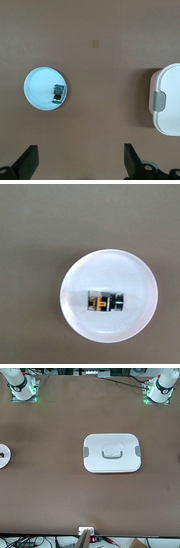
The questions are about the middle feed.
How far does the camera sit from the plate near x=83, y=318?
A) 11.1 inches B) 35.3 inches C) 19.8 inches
C)
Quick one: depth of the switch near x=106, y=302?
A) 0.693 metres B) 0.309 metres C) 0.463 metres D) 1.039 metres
C)
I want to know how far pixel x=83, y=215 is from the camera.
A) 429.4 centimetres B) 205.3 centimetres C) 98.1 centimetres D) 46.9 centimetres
D)
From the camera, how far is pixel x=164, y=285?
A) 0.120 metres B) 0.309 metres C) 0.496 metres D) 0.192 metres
C)
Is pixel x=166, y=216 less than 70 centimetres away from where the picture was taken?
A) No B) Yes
B)
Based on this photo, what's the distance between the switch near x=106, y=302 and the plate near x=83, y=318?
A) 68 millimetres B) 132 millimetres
A)
